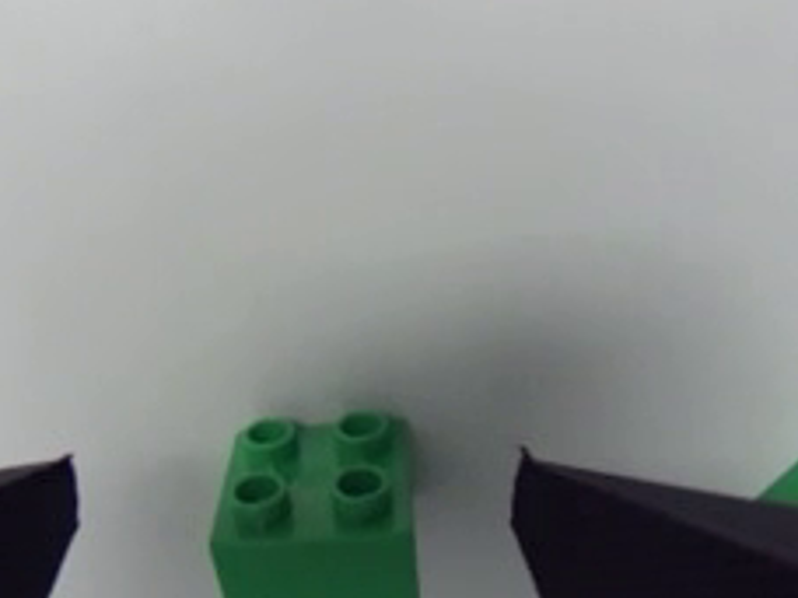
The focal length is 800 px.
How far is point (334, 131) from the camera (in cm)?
12.1
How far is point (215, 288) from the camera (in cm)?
13.3
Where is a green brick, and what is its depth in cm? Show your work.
Pixel: (316, 515)
Endpoints: (214, 522), (409, 513)
Size in pixels = sqrt((409 - 214)**2 + (522 - 513)**2) = 195 px
Real size ~ 3.1 cm
Distance from the camera = focal length * real size / size in pixels = 800 * 3.1 / 195 = 12.7 cm
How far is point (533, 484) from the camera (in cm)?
10.6
